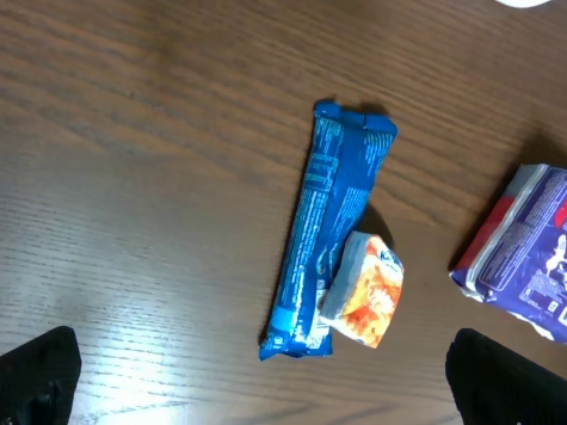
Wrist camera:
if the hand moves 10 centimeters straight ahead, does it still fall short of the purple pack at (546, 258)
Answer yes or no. yes
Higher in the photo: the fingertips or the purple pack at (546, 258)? the purple pack at (546, 258)
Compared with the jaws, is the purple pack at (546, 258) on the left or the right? right
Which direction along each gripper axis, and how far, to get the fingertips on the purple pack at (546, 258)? 22.6 centimeters right, 9.3 centimeters down, 18.7 centimeters forward
